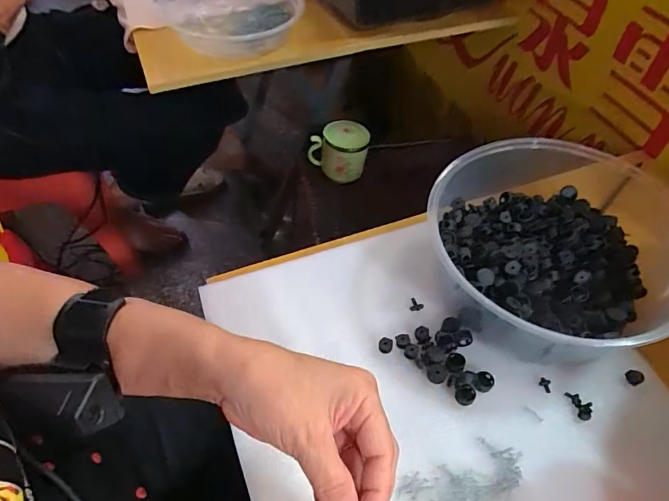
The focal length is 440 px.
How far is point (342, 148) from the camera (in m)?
0.833
